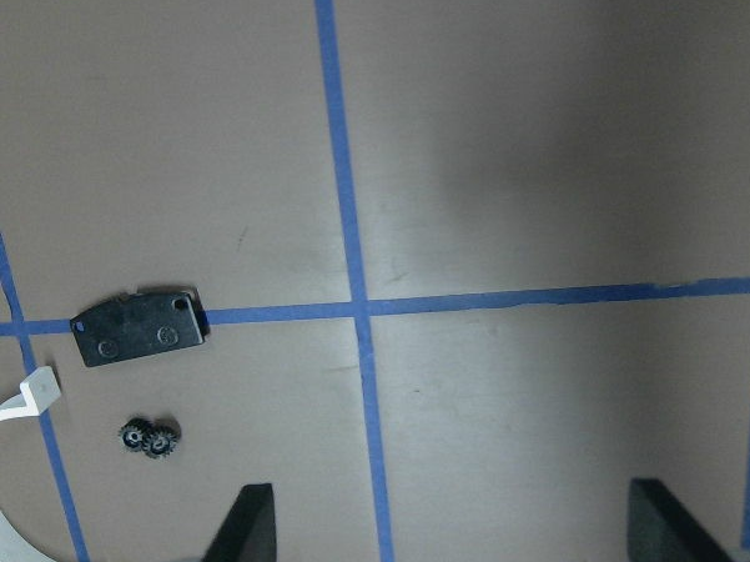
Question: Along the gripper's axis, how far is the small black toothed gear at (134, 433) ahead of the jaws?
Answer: 23.4 centimetres

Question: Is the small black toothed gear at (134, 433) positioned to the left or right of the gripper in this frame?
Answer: left

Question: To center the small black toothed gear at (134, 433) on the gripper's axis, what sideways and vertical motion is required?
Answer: 20.1 centimetres left; 7.3 centimetres down

